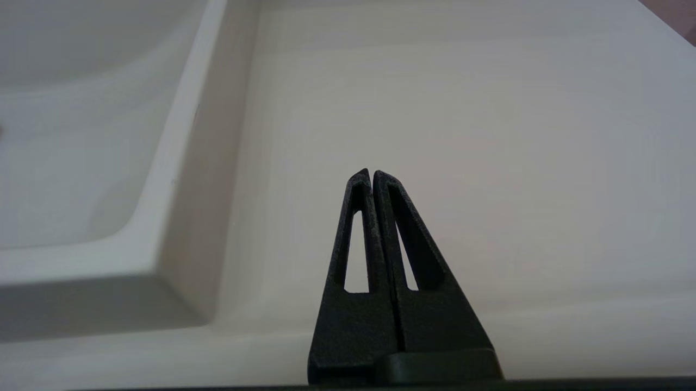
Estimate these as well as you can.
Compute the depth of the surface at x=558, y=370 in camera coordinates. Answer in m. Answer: Looks like 0.172m.
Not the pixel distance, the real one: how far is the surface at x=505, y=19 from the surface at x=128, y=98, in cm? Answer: Around 39.3cm.
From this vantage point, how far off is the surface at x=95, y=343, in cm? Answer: Approximately 19.7cm.
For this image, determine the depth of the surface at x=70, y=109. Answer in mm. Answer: The surface at x=70, y=109 sits about 358mm away.
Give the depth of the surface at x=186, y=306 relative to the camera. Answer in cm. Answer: It's 17.9cm away.
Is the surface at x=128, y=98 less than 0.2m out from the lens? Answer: No
